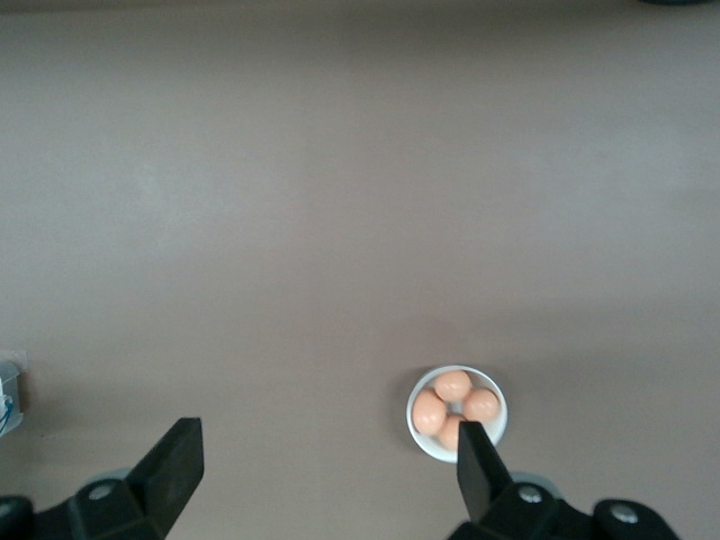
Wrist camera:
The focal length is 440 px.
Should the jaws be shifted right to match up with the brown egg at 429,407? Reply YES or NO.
YES.
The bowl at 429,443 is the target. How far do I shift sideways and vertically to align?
Right: 96mm, then down: 193mm.
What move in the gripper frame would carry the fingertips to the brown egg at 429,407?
Right: 95mm, then down: 146mm, then forward: 346mm.
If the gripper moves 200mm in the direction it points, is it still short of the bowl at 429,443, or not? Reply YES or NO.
YES.
